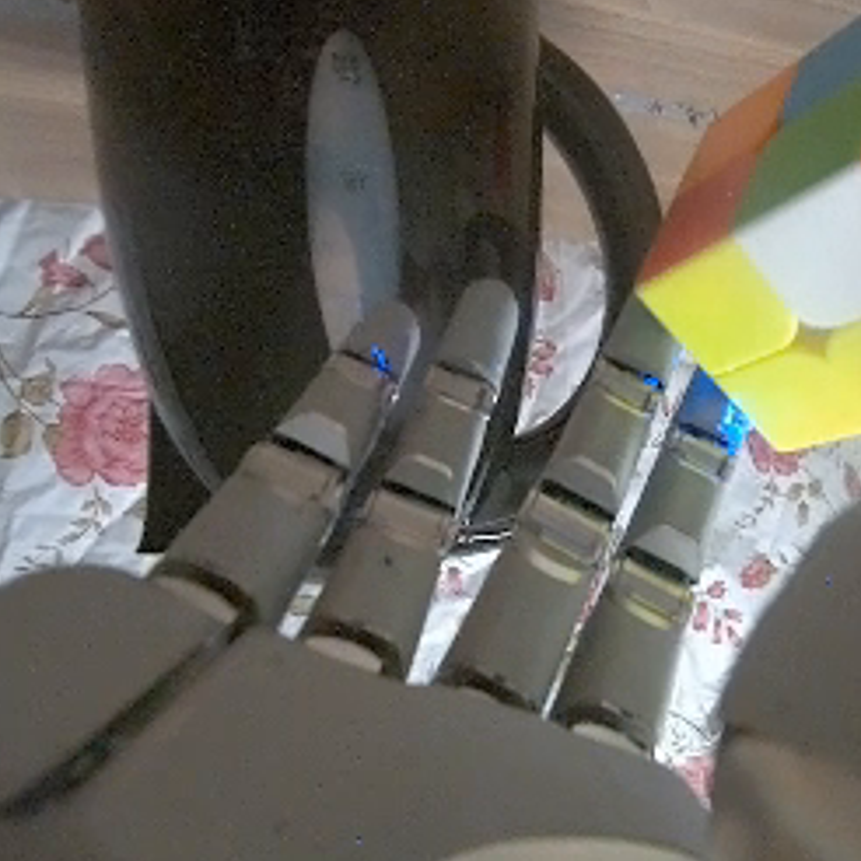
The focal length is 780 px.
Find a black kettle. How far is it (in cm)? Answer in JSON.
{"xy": [334, 85], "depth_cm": 21.7}
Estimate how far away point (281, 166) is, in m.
0.219
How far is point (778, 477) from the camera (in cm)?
76.9
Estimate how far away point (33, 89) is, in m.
0.366
